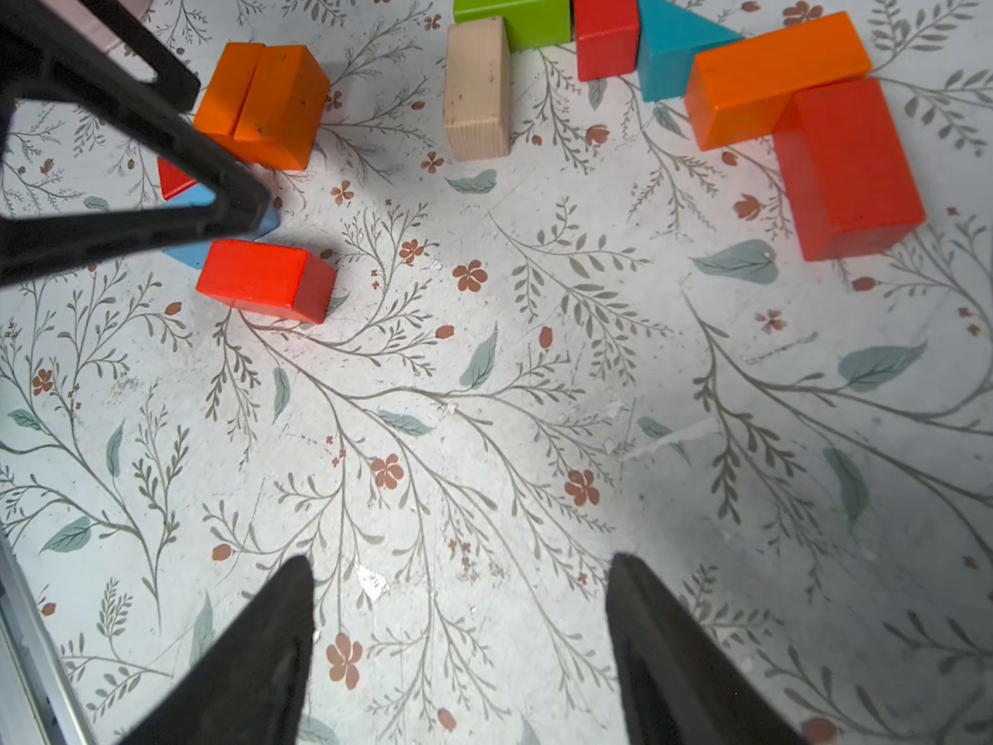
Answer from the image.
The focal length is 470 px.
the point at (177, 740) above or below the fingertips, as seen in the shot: below
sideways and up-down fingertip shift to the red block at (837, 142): 14cm right, 6cm up
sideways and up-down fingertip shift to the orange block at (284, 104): 10cm left, 7cm up
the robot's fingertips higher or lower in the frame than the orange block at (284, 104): lower
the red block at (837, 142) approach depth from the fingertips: 13cm
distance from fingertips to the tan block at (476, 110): 20cm
